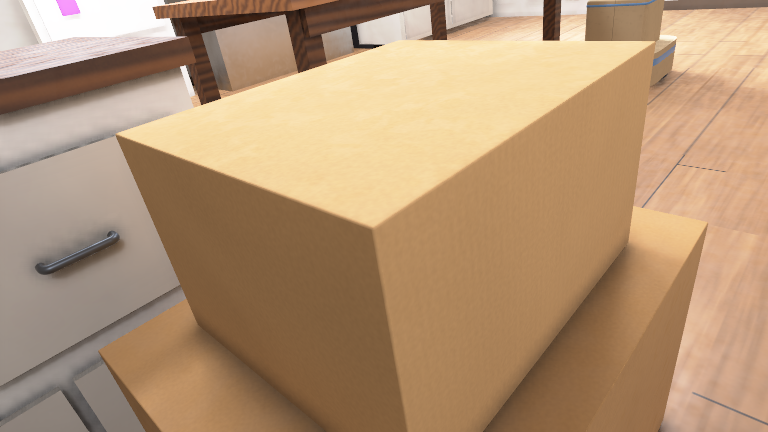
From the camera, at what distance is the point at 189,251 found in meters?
0.52

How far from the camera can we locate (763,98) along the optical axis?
7.505 ft

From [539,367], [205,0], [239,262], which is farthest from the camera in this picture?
[205,0]

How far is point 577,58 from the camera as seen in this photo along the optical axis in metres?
0.52

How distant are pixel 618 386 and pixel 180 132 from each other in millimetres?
530

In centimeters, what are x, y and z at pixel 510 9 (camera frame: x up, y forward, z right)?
(248.3, 563.8, 152.1)

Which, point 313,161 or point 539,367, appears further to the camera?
point 539,367

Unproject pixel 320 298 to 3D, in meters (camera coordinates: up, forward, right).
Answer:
(-0.061, 0.344, -0.047)

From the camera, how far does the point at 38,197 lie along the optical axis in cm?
64.9

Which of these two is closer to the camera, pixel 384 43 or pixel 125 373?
pixel 125 373

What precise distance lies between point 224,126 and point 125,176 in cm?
34.3

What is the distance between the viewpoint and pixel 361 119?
0.44 meters

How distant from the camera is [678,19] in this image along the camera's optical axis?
4185mm

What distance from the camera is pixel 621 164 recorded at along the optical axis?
56.3 cm

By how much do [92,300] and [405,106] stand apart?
0.60 meters

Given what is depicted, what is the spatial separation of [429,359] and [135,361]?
44.8 cm

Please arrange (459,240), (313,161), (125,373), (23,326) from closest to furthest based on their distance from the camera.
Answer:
(459,240), (313,161), (125,373), (23,326)

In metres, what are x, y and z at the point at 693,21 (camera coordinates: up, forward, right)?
(1.670, 4.027, 2.658)

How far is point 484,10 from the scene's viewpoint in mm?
5558

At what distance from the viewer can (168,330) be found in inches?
25.57

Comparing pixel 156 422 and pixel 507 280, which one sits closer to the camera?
pixel 507 280

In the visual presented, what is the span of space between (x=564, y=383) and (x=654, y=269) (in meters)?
0.24

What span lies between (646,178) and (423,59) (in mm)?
1460
